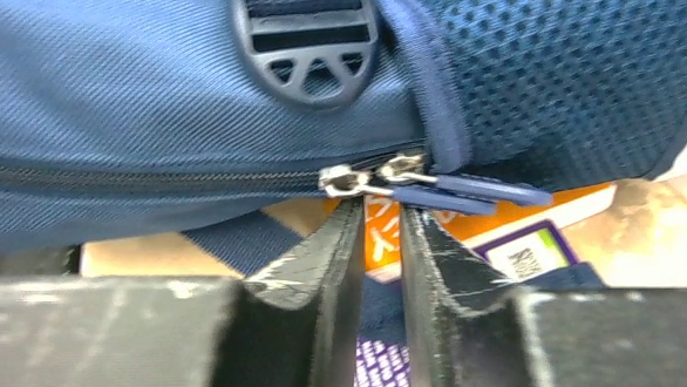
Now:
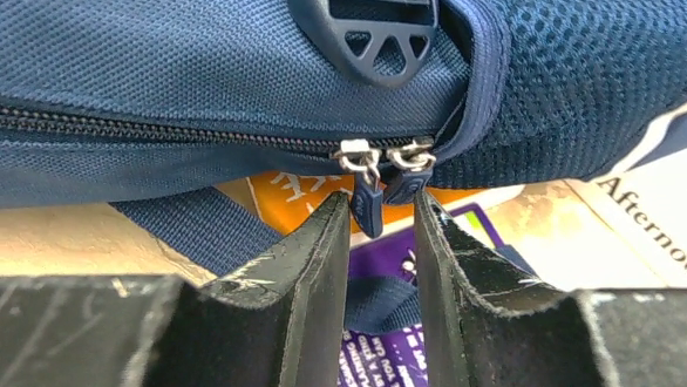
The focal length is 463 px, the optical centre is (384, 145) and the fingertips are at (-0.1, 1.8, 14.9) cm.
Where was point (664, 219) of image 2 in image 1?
out of view
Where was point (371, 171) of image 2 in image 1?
[366, 191]
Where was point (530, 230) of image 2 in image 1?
[624, 246]
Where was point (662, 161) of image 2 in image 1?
out of view
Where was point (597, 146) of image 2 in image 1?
[626, 140]
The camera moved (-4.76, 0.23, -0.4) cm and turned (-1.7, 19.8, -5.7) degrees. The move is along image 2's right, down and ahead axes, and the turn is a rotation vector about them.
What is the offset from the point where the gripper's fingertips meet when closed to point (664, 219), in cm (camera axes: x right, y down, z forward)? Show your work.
Same point in image 1: out of view, so can't triangulate
Depth ~ 21.2 cm
Right of the camera ~ 13.0 cm
Down from the camera ~ 3.4 cm
Offset = (right, down, depth) - fingertips = (13.0, 3.4, 21.2) - (-0.1, 1.8, 14.9) = (13.1, 1.6, 6.3) cm
Between the fingers? no
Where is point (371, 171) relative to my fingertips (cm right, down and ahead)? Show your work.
Same point in image 1: (366, 191)
Lens distortion: small
Without the rotation = (366, 191) rotated by (1.7, -19.8, 5.7) degrees = (193, 170)
Disparity in x = 193 - 371 = -178 px
Pixels from centre = 193 - 384 = -191 px
Depth = (focal length * move right - pixels from centre * move ahead) / disparity = (463 * (-4.76) - (-191) * (-0.4)) / (-178) = (-2203.88 - 76.4) / (-178) = -2280.28 / (-178) = 12.8 cm
Right of the camera = (x - centre x) * depth / focal length = (371 - 384) * 12.8 / 463 = -0.4 cm
Down from the camera = (y - centre y) * depth / focal length = (171 - 145) * 12.8 / 463 = 0.7 cm
Offset = (right, down, depth) - fingertips = (-0.4, 0.7, 12.8) - (-0.1, 1.8, 14.9) = (-0.3, -1.1, -2.1) cm
Between the fingers? no
